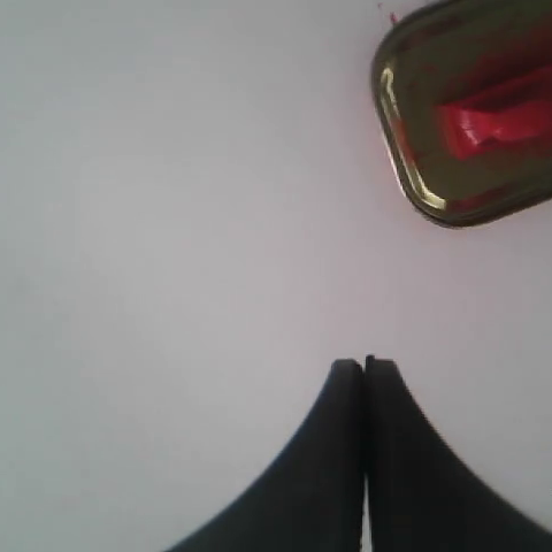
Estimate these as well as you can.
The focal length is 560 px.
Query: Tell me if the tool tip is pointed at the red stamp near x=500, y=115 with no more than 2 inches of miss. Answer yes or no.
Result: No.
Query: Is the red stamp near x=500, y=115 beyond where the jaws end up after a 2.8 inches advance along their pointing direction? Answer yes or no.
Result: Yes.
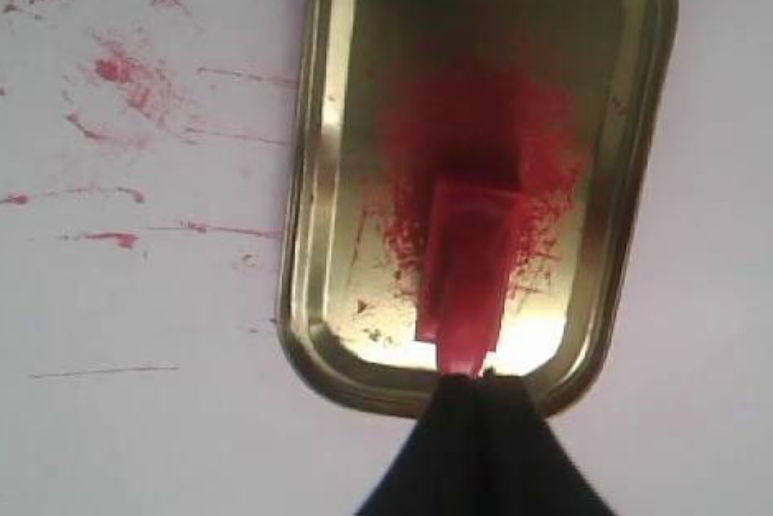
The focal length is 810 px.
Query: Is the stamp near x=470, y=271 beyond where the jaws end up after a 2 inches advance along their pointing direction? Answer yes or no.
Result: Yes.
